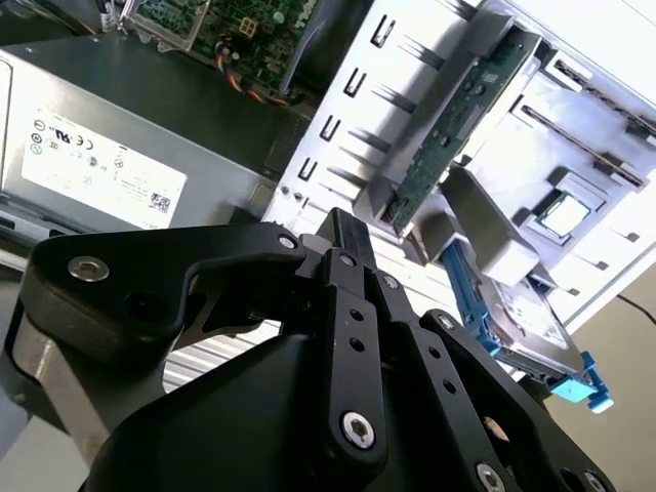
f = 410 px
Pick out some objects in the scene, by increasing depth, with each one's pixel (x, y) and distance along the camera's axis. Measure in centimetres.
- multicolored wire bundle: [233, 82]; 23.3 cm
- green circuit board: [485, 83]; 27.9 cm
- green circuit board: [265, 35]; 30.0 cm

